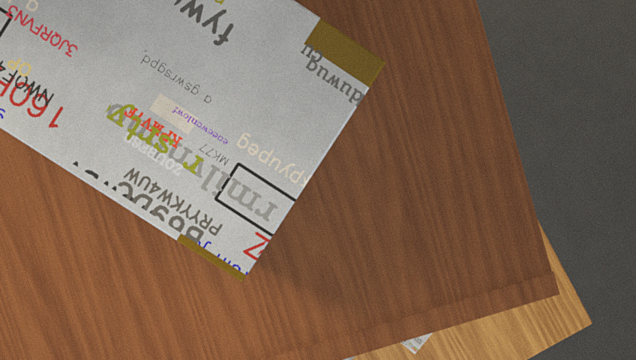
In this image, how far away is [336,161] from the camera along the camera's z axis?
23.8 centimetres

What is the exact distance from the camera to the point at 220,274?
0.239 metres

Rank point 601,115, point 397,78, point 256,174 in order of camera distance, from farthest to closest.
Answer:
point 601,115 → point 397,78 → point 256,174

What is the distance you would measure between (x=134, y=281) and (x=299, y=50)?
11.7 centimetres

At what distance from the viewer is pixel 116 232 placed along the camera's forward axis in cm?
23.8

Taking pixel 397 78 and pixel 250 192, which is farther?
pixel 397 78

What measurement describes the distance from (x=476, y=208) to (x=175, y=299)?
5.11 inches

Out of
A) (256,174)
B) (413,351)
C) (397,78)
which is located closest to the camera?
(256,174)

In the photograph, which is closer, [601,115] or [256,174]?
[256,174]

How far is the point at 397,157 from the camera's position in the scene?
239 mm

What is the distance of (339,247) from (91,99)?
0.110 m

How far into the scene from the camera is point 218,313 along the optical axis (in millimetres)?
240

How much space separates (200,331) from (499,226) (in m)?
0.131

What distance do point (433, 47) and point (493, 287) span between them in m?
0.102

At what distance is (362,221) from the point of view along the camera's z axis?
0.786 feet

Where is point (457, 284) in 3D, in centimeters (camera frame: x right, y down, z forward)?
(5.8, 4.3, 24.2)

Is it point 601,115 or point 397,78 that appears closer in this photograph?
point 397,78

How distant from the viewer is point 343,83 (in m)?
0.200

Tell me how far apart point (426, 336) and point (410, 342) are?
0.066 ft

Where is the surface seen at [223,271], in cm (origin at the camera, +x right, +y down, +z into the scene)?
(-3.9, 3.8, 23.9)

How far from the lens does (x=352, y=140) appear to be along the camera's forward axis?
238 mm

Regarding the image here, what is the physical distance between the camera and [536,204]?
160.5 centimetres

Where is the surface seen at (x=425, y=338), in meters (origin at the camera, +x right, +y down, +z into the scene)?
(0.128, 0.188, 0.691)
